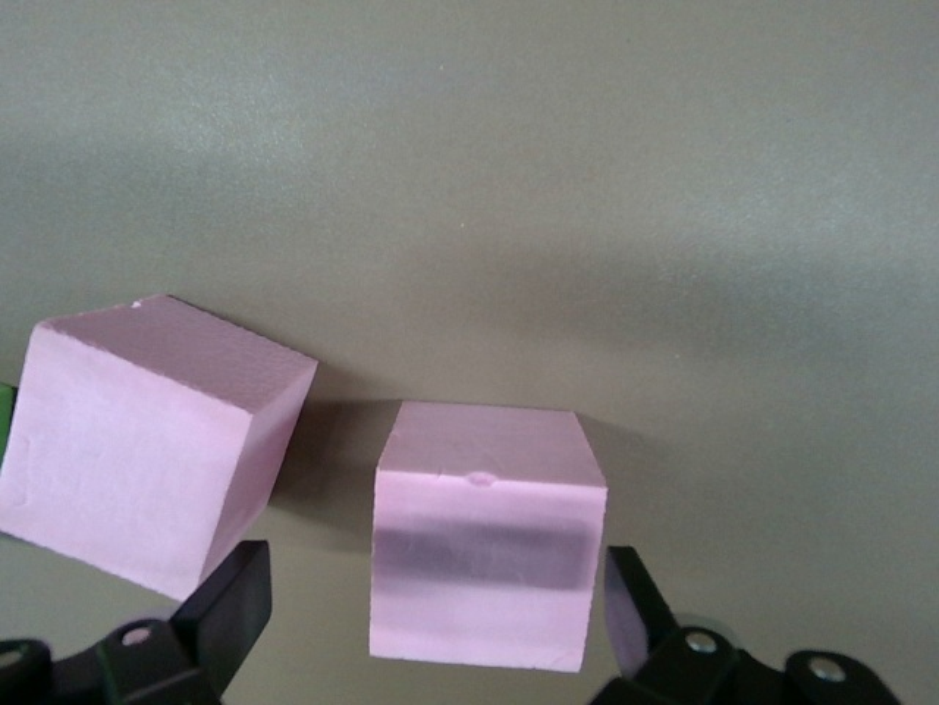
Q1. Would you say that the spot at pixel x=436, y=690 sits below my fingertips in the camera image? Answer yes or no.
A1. Yes.

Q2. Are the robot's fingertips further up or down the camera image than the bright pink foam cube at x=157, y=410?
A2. The robot's fingertips are further down in the camera image.

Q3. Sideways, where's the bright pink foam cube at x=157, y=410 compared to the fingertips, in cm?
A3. Maybe 7.1 centimetres to the left.

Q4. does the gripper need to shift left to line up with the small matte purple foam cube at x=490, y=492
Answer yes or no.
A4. no

